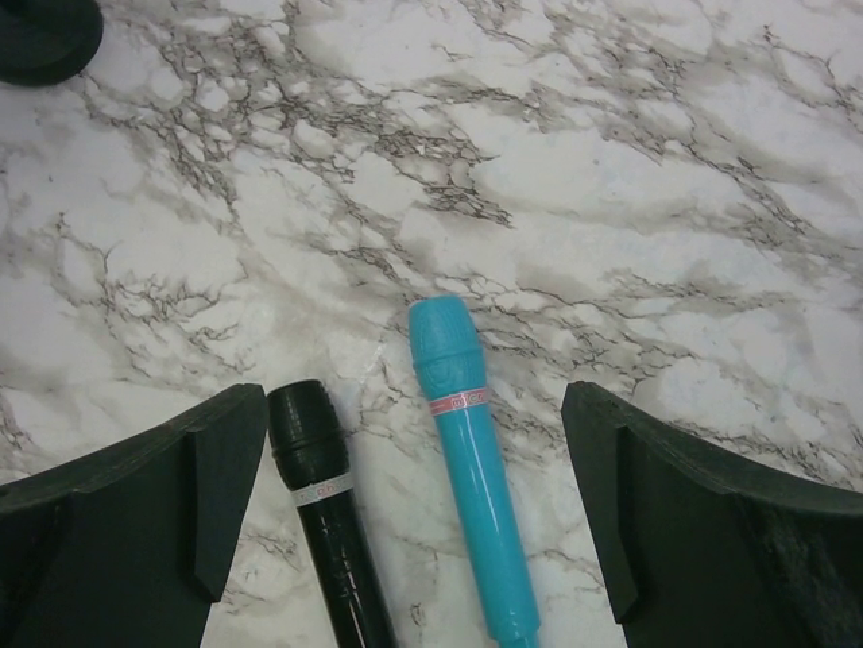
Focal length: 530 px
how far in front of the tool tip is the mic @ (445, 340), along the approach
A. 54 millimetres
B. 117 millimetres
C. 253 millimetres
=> B
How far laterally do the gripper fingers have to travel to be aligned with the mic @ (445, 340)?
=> 13 millimetres right
